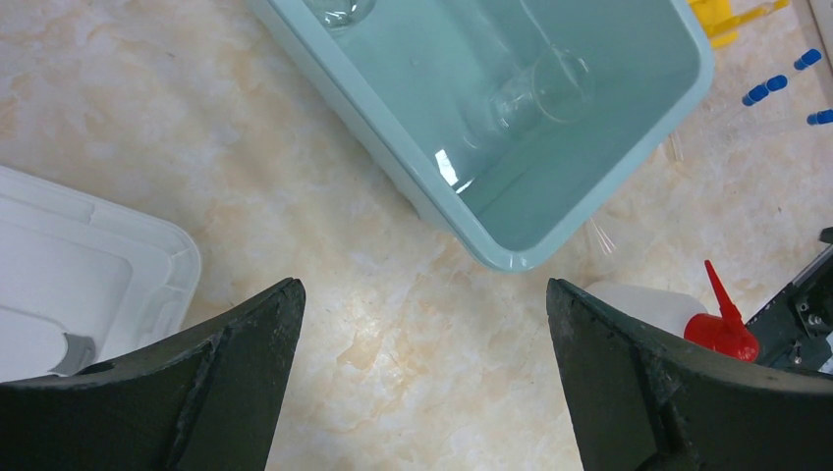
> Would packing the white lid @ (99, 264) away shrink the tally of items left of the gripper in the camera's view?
Yes.
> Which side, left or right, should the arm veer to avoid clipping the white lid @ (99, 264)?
Right.
